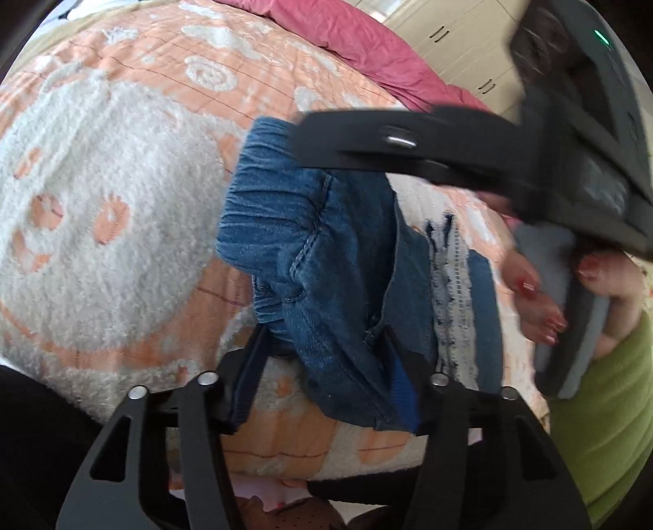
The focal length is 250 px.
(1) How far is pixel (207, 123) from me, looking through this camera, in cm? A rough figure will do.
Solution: 15
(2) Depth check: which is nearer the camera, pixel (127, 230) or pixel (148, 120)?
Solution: pixel (127, 230)
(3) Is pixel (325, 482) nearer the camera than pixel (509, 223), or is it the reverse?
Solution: pixel (325, 482)
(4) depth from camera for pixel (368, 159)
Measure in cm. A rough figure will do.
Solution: 6
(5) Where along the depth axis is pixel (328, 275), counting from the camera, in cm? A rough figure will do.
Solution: 9
